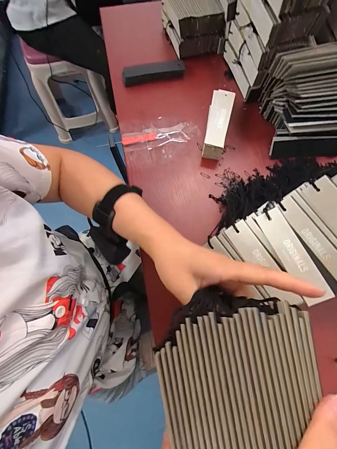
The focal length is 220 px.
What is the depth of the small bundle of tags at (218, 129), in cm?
40.3
